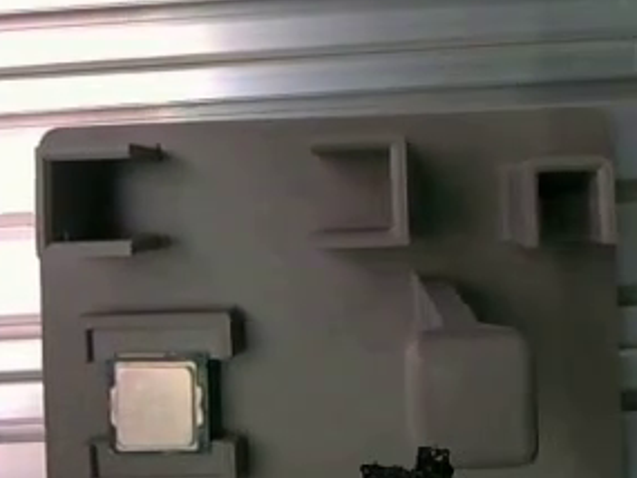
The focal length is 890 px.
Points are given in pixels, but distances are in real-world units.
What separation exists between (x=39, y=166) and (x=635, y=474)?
250 mm

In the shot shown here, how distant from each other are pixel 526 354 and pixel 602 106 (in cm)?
16.9

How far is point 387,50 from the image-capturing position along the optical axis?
0.340m

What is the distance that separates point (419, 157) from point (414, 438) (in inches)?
6.15

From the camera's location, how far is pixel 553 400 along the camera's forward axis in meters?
0.339

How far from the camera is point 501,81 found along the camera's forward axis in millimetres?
338

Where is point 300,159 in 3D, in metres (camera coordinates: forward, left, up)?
(0.339, 0.007, 0.031)

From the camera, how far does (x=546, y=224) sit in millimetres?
327

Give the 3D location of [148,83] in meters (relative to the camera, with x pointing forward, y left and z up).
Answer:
(0.348, 0.067, 0.062)

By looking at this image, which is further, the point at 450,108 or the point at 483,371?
the point at 450,108

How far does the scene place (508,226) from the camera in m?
0.325

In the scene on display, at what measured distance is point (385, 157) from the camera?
13.08 inches

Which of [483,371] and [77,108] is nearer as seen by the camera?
[483,371]

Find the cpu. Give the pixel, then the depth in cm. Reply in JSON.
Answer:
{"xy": [155, 403], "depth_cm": 33.5}

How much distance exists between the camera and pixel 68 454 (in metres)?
0.351

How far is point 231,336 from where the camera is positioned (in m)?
0.333

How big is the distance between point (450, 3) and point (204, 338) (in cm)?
15.9

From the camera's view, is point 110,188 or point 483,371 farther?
point 110,188
